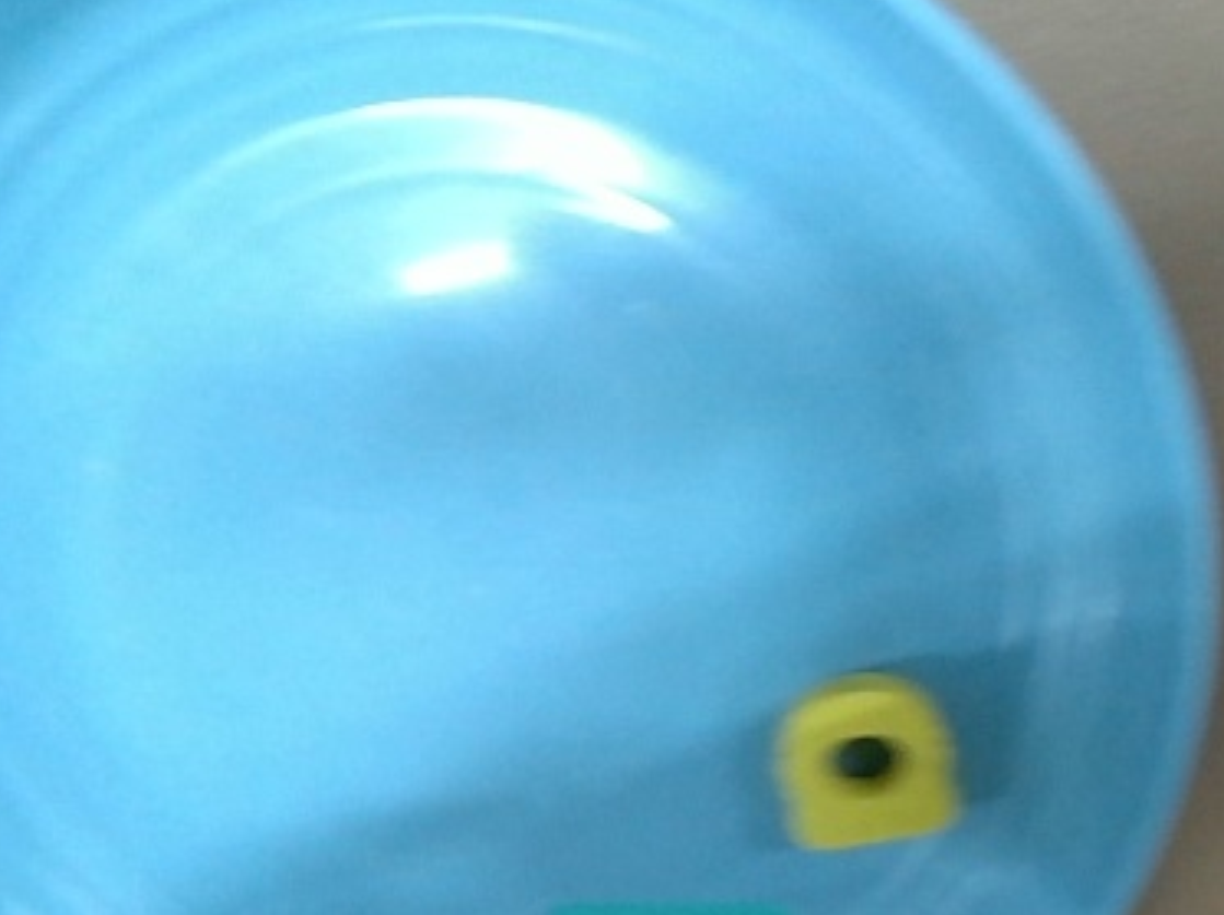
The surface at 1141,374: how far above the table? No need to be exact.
Approximately 2 centimeters.

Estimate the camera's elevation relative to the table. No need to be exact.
Approximately 18 centimeters.

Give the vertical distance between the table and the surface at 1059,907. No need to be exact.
Approximately 2 centimeters.

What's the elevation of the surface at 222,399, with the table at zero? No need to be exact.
Approximately 0 centimeters.

